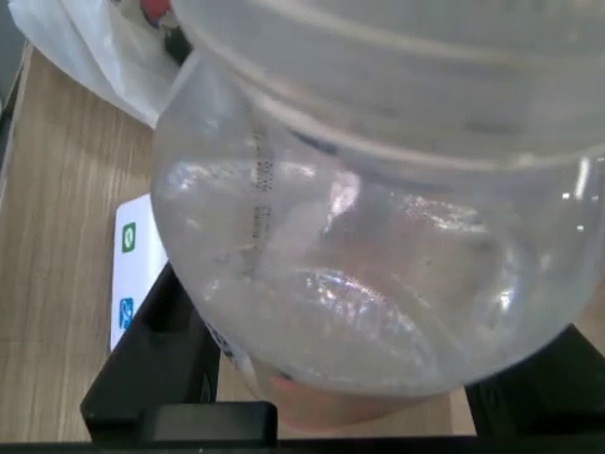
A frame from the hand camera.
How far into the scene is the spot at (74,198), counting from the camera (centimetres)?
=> 24.8 cm.
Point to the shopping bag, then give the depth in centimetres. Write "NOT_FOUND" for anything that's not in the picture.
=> (96,46), 22.9 cm
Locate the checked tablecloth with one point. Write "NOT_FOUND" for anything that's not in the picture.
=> NOT_FOUND
